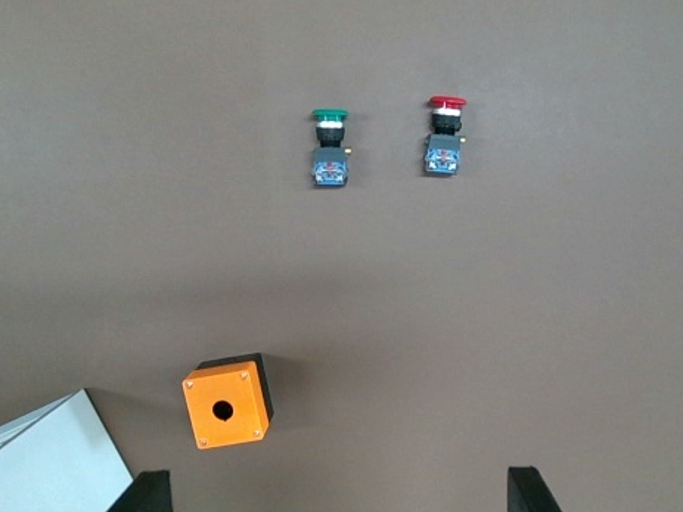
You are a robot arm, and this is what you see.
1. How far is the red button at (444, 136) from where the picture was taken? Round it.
59 cm
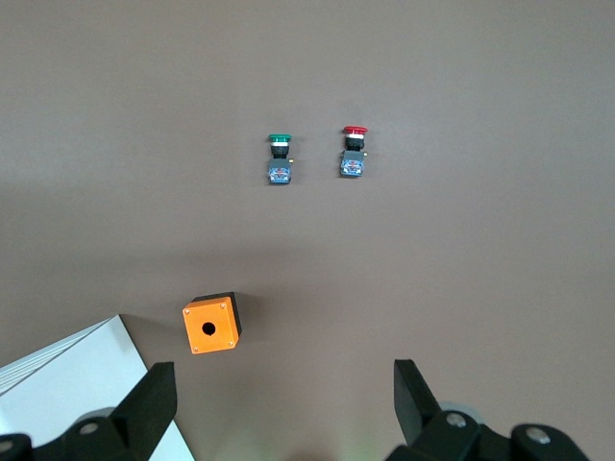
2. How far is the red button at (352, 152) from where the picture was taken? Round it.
59 cm
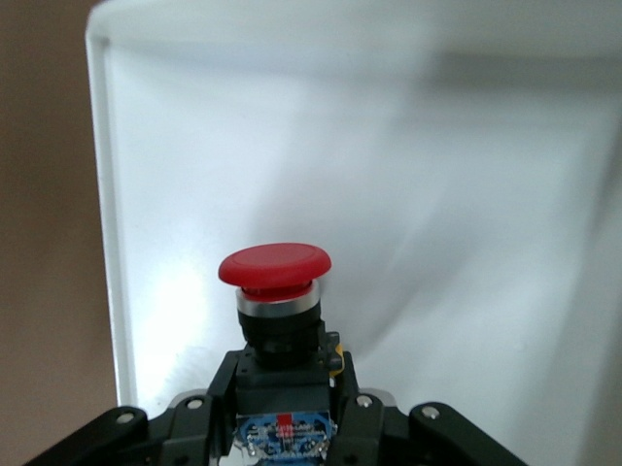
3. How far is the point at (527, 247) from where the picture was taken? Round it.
18 cm
